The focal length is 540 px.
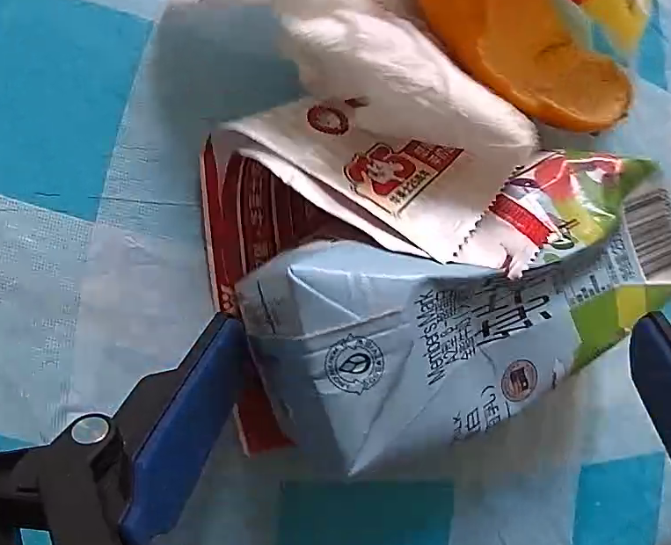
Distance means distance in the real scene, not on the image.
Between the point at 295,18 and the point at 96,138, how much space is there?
5.9 centimetres

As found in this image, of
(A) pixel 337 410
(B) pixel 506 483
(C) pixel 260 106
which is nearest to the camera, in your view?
(A) pixel 337 410

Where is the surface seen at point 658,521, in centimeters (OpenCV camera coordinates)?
(13.2, 11.8, 19.0)

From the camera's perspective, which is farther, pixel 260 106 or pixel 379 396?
pixel 260 106

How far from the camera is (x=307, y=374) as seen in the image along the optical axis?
0.325ft

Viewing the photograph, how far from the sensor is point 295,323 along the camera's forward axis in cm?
9.9

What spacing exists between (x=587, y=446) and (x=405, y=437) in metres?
0.111

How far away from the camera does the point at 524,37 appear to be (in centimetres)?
13.4

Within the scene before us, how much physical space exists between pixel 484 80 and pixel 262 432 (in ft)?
0.363

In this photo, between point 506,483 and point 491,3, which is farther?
point 506,483

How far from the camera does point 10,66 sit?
0.114 metres

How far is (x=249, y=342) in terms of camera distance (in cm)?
11.6

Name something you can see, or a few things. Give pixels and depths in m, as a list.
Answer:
- orange peel (502,25): 0.131 m
- checked table (1,95): 0.114 m
- red-and-white wrapper (388,174): 0.114 m
- light-blue milk carton (441,332): 0.108 m
- white tissue (370,42): 0.108 m

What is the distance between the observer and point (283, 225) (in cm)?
12.9

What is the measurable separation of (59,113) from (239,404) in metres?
0.084

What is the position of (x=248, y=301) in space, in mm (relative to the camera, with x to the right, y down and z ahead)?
(-18, 6, 109)

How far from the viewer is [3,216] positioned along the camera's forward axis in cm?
11.4

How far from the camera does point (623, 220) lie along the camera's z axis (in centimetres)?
13.6
